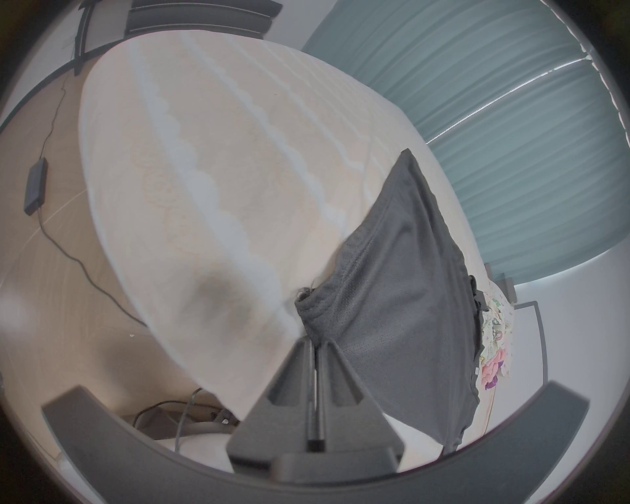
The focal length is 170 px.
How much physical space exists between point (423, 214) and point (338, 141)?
7.13 inches

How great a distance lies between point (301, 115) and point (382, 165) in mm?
140

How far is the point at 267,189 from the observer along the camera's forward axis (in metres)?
0.107

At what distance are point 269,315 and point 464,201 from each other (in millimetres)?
1813

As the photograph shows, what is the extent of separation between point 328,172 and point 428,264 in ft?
0.596

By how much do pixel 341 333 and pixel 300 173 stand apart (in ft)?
0.399

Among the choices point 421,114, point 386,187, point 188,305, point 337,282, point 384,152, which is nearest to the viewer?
point 188,305

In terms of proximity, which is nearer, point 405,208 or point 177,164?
point 177,164

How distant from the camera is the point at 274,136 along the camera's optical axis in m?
0.124

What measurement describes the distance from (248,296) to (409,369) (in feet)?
0.555

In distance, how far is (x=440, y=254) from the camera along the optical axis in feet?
0.856

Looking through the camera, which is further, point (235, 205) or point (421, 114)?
point (421, 114)

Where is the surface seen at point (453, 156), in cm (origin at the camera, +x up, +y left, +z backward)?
(79.8, -116.2, -105.9)

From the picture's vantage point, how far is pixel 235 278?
8.2 cm

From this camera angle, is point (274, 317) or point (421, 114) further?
point (421, 114)

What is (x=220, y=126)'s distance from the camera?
0.097 metres

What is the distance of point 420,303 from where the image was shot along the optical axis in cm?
17.1

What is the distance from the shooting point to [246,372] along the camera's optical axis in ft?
0.236

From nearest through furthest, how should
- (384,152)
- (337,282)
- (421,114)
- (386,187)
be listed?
(337,282) < (386,187) < (384,152) < (421,114)

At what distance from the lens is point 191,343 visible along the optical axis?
0.065 metres

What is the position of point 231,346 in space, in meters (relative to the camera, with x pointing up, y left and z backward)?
(-0.046, 0.040, -0.072)

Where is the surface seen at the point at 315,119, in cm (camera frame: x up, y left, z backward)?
(15.5, -0.2, -17.0)

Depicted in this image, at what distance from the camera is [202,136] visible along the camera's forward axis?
88mm
